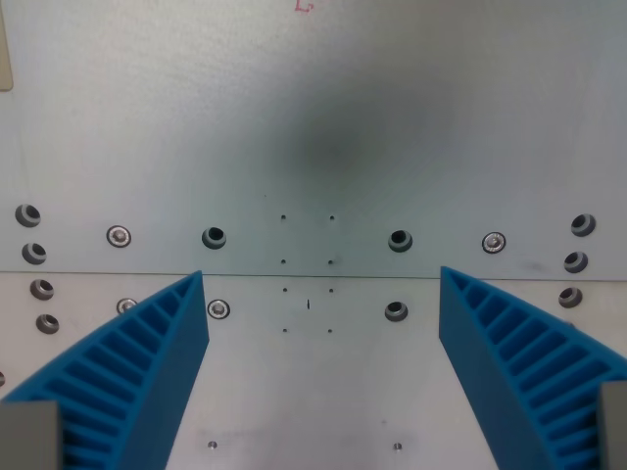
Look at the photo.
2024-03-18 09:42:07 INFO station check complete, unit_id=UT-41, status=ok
**Kindly provide the distance between the bare metal plate at column 313, row 117 and point column 104, row 222. (in centimeters) Leave out the unit.**
17.4

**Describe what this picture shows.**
Two blue ribbed gripper fingers reach in over a pale flat surface with a straight seam, many round holes and a small red mark at the top.

**Q: distance between point column 205, row 387 and point column 381, row 375 (centimeters)? Leave out the unit.**
15.0

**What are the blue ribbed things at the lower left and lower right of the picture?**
gripper fingers

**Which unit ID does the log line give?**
The unit ID in the log line is UT-41.

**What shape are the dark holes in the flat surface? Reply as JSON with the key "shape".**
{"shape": "round"}

**Work out how far the bare metal plate at column 313, row 117 is from the camera's viewpoint. (in centimeters) Leave out the unit.**
41.3

